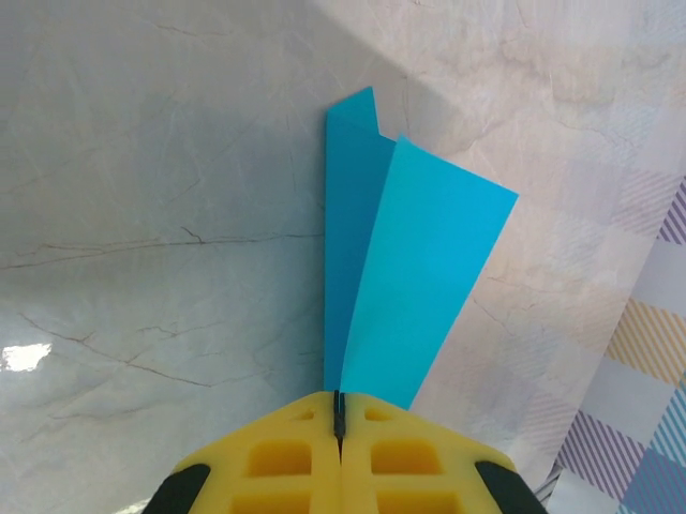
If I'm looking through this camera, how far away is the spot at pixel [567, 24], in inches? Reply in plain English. It's 8.3in away.
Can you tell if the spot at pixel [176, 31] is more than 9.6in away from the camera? Nope
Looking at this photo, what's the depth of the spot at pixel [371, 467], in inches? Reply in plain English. It's roughly 2.4in from the lens.
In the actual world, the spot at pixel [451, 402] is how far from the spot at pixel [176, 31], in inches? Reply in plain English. Best guess: 10.0in.
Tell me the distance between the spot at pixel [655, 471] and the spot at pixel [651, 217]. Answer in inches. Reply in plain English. Close to 13.0in.
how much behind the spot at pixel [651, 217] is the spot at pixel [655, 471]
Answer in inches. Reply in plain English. That's about 2.8in.
